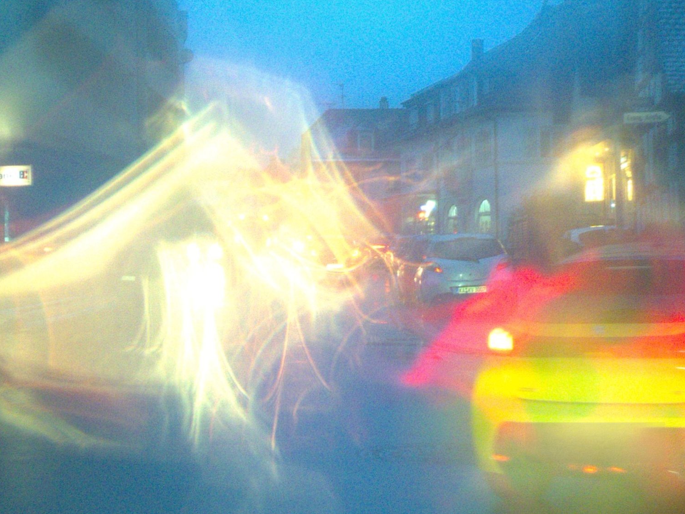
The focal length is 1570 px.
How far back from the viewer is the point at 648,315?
754 cm

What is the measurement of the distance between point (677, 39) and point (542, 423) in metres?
23.2

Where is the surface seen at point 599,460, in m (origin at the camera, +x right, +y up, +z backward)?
(1.23, -0.97, -7.52)

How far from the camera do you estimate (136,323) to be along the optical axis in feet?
149

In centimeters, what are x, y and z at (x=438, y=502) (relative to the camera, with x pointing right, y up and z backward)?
(48, -122, -785)

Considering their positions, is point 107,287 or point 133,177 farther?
point 133,177

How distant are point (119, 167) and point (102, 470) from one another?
3685 cm

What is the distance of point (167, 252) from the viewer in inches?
1802

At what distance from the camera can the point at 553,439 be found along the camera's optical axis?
7693 mm

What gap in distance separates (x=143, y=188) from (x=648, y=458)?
48065 mm

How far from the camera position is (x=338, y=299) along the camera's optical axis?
162 feet

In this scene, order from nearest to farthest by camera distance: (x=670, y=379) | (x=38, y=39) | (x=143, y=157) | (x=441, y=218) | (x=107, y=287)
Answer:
(x=670, y=379)
(x=441, y=218)
(x=38, y=39)
(x=107, y=287)
(x=143, y=157)

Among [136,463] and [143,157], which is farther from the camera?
[143,157]

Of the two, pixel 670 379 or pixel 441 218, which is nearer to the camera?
pixel 670 379

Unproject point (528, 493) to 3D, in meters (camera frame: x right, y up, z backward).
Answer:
(0.91, -1.15, -7.68)

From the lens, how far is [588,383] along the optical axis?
24.9 feet

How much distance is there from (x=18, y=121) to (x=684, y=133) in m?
17.3

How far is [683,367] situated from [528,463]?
3.01 feet

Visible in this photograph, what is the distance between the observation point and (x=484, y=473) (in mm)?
7876

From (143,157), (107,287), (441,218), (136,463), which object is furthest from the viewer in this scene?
(143,157)

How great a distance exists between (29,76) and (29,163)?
6.61ft

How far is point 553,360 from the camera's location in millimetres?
7702

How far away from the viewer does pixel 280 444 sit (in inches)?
438
